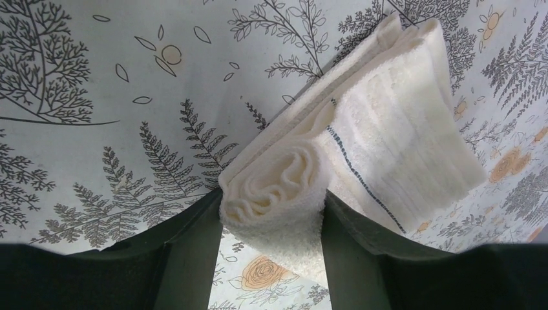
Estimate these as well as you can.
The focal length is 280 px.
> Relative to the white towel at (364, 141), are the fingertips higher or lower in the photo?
Lower
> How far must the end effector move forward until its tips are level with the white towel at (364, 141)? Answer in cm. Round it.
3
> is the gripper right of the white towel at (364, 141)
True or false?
False
